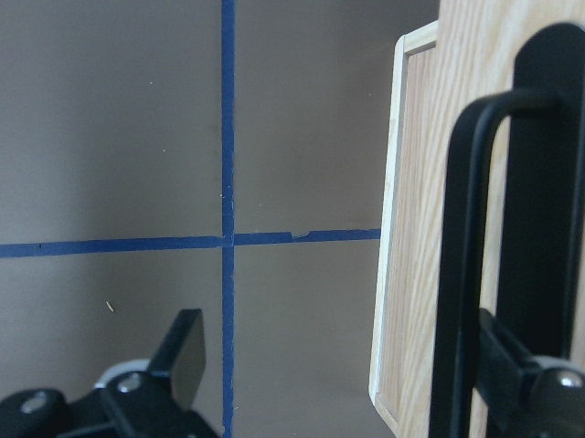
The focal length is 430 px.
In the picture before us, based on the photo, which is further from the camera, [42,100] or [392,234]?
[392,234]

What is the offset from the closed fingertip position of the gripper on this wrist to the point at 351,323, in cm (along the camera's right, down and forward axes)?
(3.7, 6.1, 24.3)

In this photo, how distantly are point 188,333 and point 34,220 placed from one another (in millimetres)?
252

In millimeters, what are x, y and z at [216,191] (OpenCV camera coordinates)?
(-68, -21, 346)

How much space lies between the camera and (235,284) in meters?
0.365

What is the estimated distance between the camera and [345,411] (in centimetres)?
41.9

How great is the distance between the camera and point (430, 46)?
322 mm

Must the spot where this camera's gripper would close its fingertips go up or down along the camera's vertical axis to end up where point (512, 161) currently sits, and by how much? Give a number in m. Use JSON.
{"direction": "up", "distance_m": 0.059}

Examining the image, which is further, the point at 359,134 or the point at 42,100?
the point at 359,134

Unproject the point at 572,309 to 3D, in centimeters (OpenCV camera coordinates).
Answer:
(8.7, 3.0, 13.6)

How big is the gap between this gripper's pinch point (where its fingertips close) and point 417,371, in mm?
133

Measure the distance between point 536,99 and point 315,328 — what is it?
29.8 centimetres

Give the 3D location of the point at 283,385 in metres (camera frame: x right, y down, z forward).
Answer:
(-0.015, 0.156, 0.396)

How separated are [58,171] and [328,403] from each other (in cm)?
31.3

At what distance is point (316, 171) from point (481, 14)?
198 millimetres

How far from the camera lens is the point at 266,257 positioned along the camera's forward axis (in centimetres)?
36.8

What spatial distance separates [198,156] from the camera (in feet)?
1.108

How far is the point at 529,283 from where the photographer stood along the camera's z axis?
0.483 ft

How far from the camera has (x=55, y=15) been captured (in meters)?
0.295

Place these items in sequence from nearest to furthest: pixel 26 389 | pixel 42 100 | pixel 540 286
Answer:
pixel 540 286 < pixel 42 100 < pixel 26 389

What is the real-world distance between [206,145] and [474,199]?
9.82 inches

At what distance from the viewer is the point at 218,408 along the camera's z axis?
0.382 meters

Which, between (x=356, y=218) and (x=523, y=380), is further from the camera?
(x=356, y=218)

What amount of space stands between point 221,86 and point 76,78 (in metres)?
0.103

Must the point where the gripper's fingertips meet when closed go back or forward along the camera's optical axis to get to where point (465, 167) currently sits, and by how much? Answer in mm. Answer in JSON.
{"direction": "back", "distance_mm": 29}

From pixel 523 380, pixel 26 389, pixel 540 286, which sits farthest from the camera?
pixel 26 389

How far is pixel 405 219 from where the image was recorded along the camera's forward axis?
35.7cm
